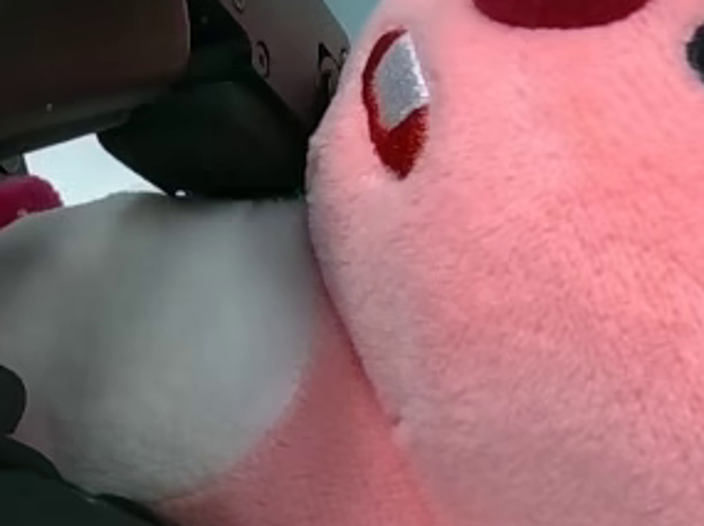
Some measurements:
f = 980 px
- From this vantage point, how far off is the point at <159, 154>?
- 0.116 meters
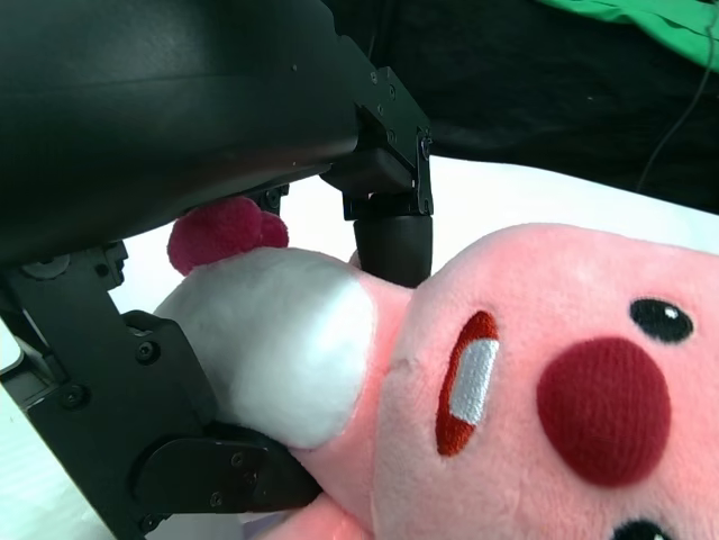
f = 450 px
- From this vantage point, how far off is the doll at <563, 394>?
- 0.066 meters
